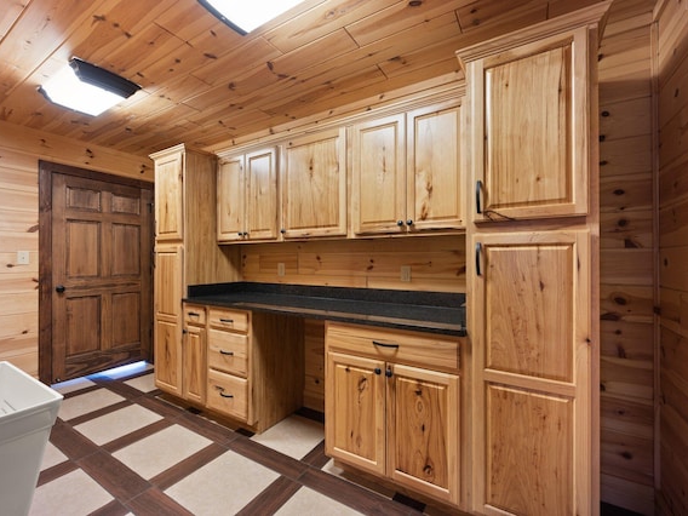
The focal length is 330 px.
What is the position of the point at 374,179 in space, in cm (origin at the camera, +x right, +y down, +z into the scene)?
(19, -49, 207)

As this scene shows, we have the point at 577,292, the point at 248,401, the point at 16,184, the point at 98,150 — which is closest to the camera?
the point at 577,292

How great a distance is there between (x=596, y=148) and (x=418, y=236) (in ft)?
3.13

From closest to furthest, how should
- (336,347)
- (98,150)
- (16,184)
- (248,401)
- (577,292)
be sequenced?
(577,292)
(336,347)
(248,401)
(16,184)
(98,150)

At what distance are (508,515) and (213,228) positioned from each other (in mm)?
2708

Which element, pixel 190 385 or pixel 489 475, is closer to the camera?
pixel 489 475

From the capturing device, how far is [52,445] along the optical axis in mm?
2057

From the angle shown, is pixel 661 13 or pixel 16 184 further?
pixel 16 184

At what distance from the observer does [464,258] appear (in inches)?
82.3

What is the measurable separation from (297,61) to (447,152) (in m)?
1.03

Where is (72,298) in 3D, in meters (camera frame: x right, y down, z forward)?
(-2.68, 0.40, 3.13)

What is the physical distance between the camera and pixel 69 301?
3.12m

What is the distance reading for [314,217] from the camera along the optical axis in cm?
232

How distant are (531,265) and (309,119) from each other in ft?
6.38

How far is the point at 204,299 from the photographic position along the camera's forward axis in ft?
8.21

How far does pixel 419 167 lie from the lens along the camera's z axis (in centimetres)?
192

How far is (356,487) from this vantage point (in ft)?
5.82

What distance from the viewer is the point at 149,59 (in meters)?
1.87

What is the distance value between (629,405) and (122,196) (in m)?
4.46

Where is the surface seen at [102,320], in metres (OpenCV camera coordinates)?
(-2.54, 0.65, 3.34)

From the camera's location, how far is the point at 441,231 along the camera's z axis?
188 cm

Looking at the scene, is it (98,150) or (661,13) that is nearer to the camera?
(661,13)

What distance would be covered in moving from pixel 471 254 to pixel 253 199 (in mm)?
1782
